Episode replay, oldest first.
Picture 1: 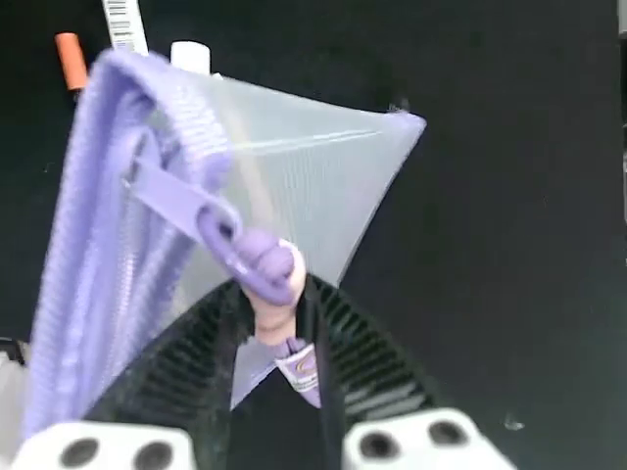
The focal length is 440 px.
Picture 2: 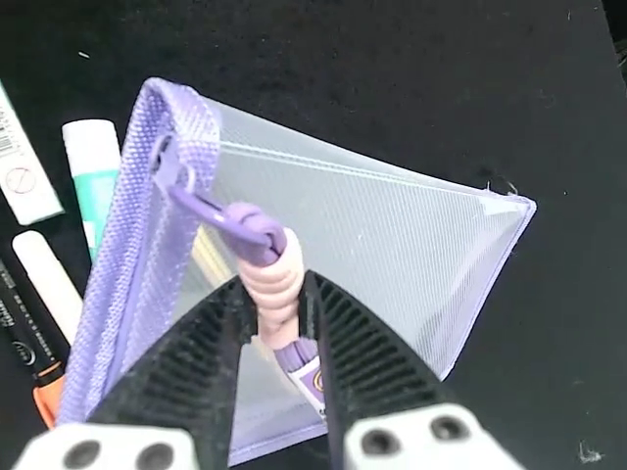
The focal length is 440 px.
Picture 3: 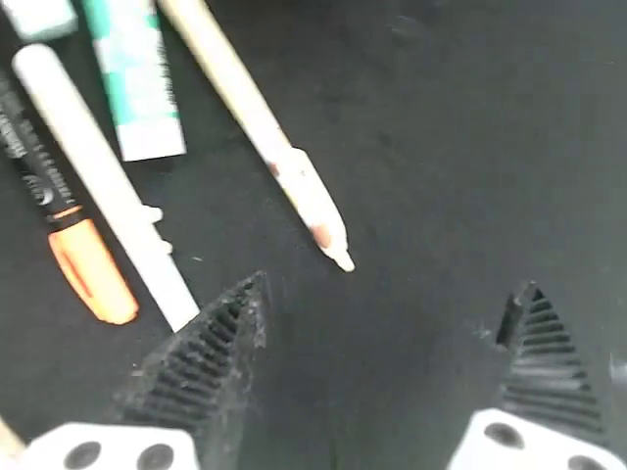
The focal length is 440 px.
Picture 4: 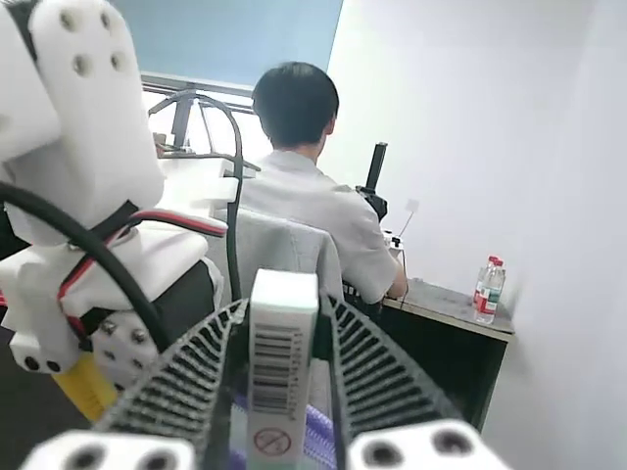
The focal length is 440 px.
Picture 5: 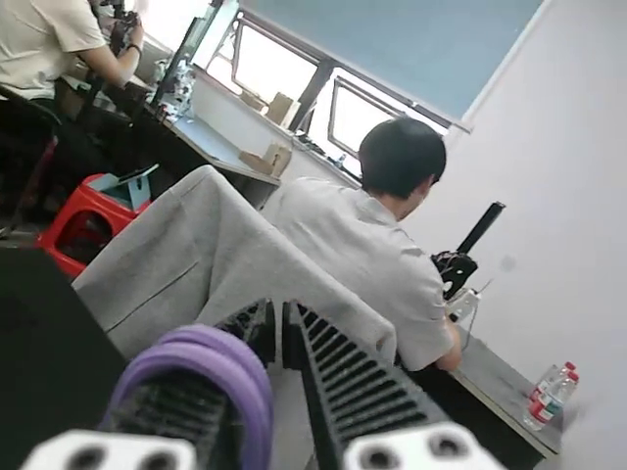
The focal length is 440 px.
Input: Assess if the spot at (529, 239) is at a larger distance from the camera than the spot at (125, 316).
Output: Yes
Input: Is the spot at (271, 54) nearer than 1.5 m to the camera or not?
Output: No
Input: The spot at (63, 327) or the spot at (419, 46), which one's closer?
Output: The spot at (63, 327)
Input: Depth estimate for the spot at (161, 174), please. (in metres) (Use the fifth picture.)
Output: 2.130 m
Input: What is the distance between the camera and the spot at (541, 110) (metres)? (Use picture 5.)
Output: 1.846 m
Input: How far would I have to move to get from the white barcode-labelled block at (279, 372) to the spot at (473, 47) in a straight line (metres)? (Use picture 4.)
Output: 1.959 m
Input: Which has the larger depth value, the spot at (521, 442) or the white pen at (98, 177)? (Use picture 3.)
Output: The white pen at (98, 177)
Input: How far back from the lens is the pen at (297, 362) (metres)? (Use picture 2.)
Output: 0.141 m
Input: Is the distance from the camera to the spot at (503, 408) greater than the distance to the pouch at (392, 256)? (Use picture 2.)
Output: Yes
